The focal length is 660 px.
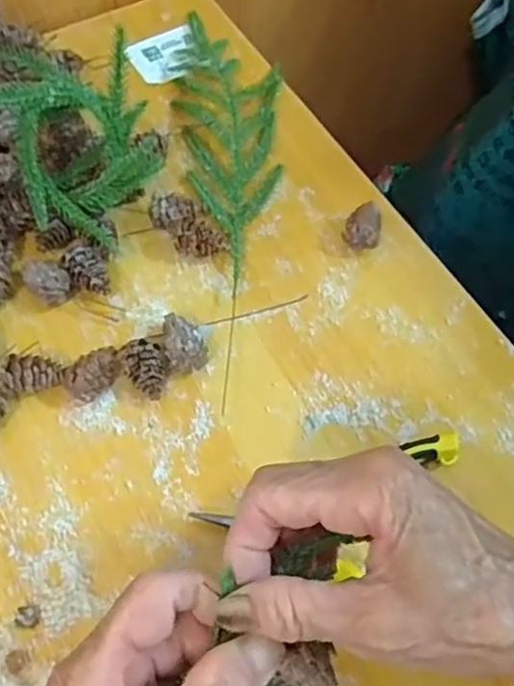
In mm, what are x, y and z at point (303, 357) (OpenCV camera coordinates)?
(28, 9, 388)

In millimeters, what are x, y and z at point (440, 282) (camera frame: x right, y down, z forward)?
(116, -38, 417)

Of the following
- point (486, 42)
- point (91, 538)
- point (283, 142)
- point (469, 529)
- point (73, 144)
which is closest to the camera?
point (469, 529)

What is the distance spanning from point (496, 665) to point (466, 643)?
1.2 cm

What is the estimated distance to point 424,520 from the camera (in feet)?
0.700

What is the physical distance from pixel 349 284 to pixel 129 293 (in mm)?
136

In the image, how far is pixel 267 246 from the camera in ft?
1.409

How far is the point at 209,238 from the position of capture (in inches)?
16.21

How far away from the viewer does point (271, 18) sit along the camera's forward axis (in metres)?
0.655

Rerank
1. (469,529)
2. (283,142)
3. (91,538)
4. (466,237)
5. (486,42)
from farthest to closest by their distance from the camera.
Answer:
(486,42)
(466,237)
(283,142)
(91,538)
(469,529)

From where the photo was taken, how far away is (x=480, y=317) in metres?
0.401

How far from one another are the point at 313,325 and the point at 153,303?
99mm

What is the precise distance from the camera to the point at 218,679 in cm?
21.5

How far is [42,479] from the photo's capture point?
350mm

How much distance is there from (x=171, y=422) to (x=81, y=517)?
0.069m

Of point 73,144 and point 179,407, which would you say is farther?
point 73,144

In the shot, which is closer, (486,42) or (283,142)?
(283,142)

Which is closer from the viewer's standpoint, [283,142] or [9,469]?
[9,469]

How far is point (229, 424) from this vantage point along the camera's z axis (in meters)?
0.367

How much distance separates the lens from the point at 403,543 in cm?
21.1

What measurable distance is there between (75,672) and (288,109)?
396mm

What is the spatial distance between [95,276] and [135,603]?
0.721 feet

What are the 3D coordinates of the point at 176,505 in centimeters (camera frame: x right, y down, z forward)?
(-4.2, 8.6, 34.3)
